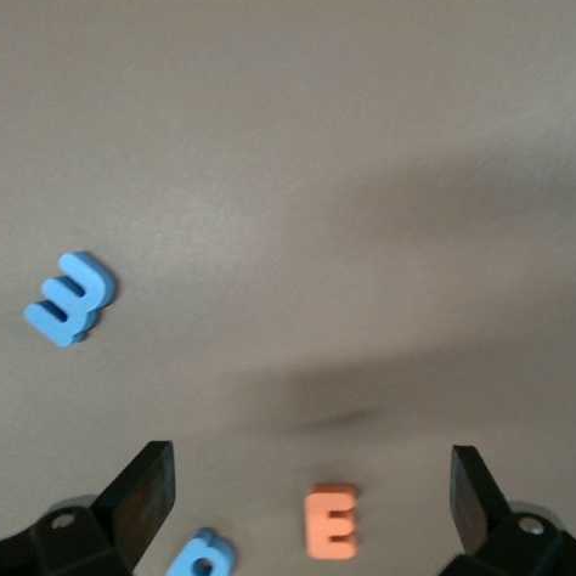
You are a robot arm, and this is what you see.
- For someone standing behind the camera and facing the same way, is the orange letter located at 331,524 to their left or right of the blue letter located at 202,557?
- right
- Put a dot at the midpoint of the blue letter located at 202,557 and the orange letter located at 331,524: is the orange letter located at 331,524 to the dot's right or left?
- right
